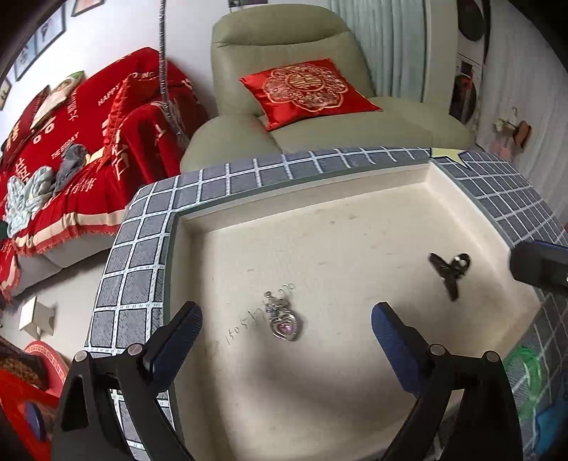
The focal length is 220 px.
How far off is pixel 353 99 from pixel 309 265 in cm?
73.7

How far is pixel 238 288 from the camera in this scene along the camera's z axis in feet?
0.540

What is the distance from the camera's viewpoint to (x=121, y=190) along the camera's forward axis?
0.552m

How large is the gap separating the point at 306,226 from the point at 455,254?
149 millimetres

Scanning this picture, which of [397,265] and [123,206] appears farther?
[123,206]

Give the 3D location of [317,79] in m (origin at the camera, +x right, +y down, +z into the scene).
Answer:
(0.116, -0.606, 0.641)

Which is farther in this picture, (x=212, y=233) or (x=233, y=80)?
(x=233, y=80)

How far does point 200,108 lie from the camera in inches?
42.04

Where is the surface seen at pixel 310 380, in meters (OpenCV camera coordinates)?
(0.015, 0.086, 0.117)

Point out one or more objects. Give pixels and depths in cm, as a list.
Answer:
- clip (449, 271): 13.8 cm
- small silver pendant (284, 319): 14.2 cm
- shallow cream tray (355, 227): 19.2 cm

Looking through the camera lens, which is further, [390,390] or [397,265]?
[397,265]

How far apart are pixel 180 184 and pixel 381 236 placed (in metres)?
0.263

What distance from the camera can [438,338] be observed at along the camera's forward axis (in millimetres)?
119

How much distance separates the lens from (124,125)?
0.466 meters

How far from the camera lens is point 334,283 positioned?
0.522 feet

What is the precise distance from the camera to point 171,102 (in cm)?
72.0

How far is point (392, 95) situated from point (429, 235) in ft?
3.609

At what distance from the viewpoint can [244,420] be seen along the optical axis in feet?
0.334
